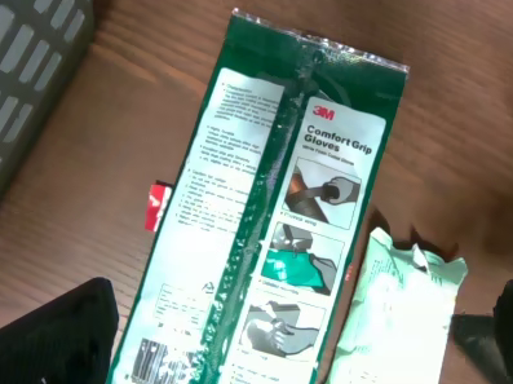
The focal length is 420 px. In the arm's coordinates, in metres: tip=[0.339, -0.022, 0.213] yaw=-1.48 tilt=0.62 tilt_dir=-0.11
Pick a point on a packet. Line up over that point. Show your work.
Packet: at (262, 219)
Going straight down, the gripper lands at: (258, 246)
Error right in the image ≈ 0.002 m
Error up in the image ≈ 0.019 m
Image right, in the arm's axes = (cos(yaw), sin(yaw)) = (cos(-1.48), sin(-1.48)) = (0.091, -0.996)
Image up, in the arm's axes = (-sin(yaw), cos(yaw)) = (0.996, 0.091)
Move = error right × image right + error up × image up = 0.002 × (0.091, -0.996) + 0.019 × (0.996, 0.091) = (0.019, 0.000) m
Goal = tip + move = (0.339, -0.022) + (0.019, 0.000) = (0.358, -0.022) m
Distance to move = √(0.019² + 0.000²) = 0.019 m
Lined up already (within 0.02 m)? 0.019 < 0.02, so yes
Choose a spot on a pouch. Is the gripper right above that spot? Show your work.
Pouch: at (397, 314)
Going straight down, the gripper lands at: (258, 246)
Error right in the image ≈ 0.098 m
Error up in the image ≈ -0.046 m
Image right, in the arm's axes = (cos(yaw), sin(yaw)) = (cos(-1.48), sin(-1.48)) = (0.091, -0.996)
Image up, in the arm's axes = (-sin(yaw), cos(yaw)) = (0.996, 0.091)
Move = error right × image right + error up × image up = 0.098 × (0.091, -0.996) + (-0.046) × (0.996, 0.091) = (-0.037, -0.102) m
Goal = tip + move = (0.339, -0.022) + (-0.037, -0.102) = (0.302, -0.124) m
Distance to move = √((-0.037)² + (-0.102)²) = 0.109 m
Lined up (within 0.02 m)? 0.109 ≥ 0.02, so no
